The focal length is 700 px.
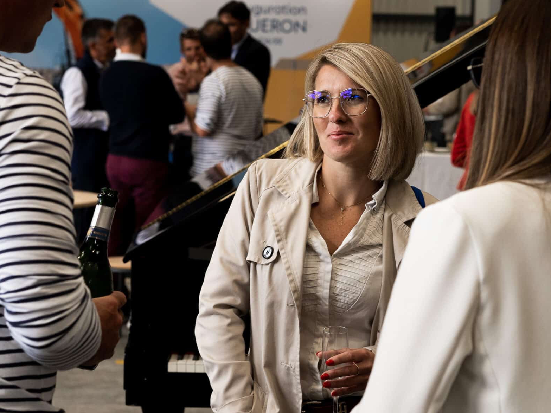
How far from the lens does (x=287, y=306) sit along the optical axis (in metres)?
1.64

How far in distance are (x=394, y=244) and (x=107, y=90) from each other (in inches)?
135

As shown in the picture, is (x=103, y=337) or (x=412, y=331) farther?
(x=103, y=337)

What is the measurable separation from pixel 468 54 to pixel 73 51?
19.9ft

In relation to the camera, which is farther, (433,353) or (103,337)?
(103,337)

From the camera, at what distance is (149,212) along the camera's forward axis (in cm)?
492

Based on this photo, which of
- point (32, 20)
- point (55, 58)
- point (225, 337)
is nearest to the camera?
point (32, 20)

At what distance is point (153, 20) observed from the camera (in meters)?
7.51

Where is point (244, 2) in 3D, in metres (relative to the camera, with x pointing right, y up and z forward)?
(-0.34, 2.20, 7.49)

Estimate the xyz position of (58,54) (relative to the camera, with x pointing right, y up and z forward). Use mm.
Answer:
(-2260, 1585, 7262)

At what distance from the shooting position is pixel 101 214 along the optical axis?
1190mm

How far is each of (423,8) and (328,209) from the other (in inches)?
345

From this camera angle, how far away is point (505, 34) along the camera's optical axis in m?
0.93

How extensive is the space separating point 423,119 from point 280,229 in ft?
1.71

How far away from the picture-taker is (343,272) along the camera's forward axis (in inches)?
65.7

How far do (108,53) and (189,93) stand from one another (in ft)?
3.24

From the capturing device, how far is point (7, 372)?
0.95 meters

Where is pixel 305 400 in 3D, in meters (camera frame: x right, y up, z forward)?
(0.07, -0.46, 1.65)

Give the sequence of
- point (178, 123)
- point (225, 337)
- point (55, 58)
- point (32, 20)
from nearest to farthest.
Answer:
point (32, 20)
point (225, 337)
point (178, 123)
point (55, 58)

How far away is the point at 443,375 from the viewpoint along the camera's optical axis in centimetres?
86

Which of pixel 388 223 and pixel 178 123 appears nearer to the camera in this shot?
pixel 388 223

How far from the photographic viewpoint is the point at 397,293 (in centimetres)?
89

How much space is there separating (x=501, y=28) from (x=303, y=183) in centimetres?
89
